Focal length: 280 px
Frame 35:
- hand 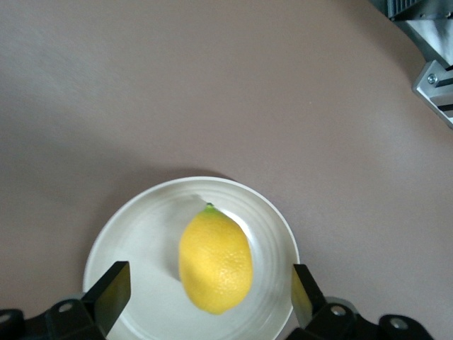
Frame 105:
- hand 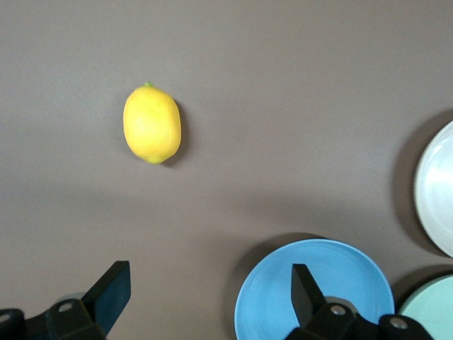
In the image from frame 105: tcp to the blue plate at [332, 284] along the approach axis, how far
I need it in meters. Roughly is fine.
About 0.18 m, forward only.
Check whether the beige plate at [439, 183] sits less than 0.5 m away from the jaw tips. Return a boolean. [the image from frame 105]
true
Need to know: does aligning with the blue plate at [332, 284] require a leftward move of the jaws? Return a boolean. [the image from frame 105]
false
